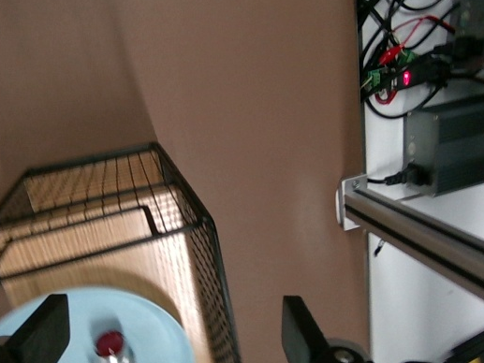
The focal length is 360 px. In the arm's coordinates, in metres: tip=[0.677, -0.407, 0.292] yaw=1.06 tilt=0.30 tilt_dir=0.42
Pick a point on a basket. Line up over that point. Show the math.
Basket: at (115, 219)
Spot straight below the gripper: (150, 232)
Offset right in the image ≈ -0.022 m
Offset up in the image ≈ 0.011 m
Image right, in the arm's axes = (cos(yaw), sin(yaw)) = (cos(1.06), sin(1.06)) = (0.489, 0.872)
Image up, in the arm's axes = (-sin(yaw), cos(yaw)) = (-0.872, 0.489)
Move = offset right * image right + offset up * image up = -0.022 * (0.489, 0.872) + 0.011 * (-0.872, 0.489) = (-0.020, -0.014) m
New position = tip + move = (0.677, -0.407) + (-0.020, -0.014) = (0.657, -0.421) m
Length of the move = sqrt((-0.020)^2 + (-0.014)^2) = 0.024 m
Already lined up (within 0.02 m)? 0.024 >= 0.02, so no
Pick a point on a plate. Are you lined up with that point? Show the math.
Plate: at (159, 342)
Spot straight below the gripper: (150, 232)
Offset right in the image ≈ 0.006 m
Offset up in the image ≈ -0.124 m
Image right, in the arm's axes = (cos(yaw), sin(yaw)) = (cos(1.06), sin(1.06)) = (0.489, 0.872)
Image up, in the arm's axes = (-sin(yaw), cos(yaw)) = (-0.872, 0.489)
Move = offset right * image right + offset up * image up = 0.006 * (0.489, 0.872) + (-0.124) * (-0.872, 0.489) = (0.111, -0.055) m
New position = tip + move = (0.677, -0.407) + (0.111, -0.055) = (0.788, -0.462) m
Length of the move = sqrt(0.111^2 + (-0.055)^2) = 0.124 m
Lined up (within 0.02 m)? 0.124 >= 0.02, so no
